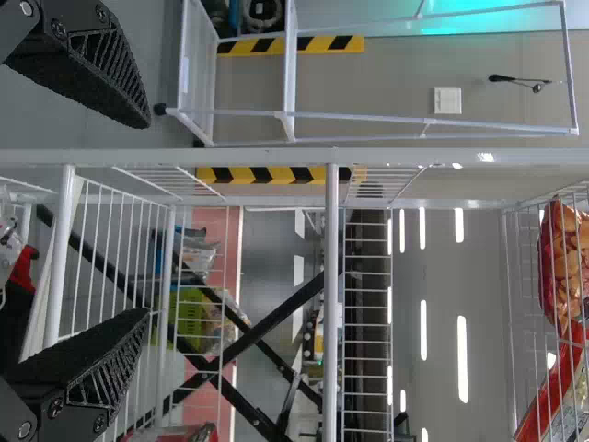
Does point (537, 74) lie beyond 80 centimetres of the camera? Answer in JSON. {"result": true}
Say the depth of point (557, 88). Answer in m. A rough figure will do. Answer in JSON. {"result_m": 1.54}
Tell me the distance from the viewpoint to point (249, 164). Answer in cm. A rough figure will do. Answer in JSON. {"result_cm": 35}
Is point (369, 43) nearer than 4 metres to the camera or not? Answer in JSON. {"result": true}
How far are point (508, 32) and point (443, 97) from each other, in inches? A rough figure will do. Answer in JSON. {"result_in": 17}
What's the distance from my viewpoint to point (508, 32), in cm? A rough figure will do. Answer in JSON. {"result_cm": 162}
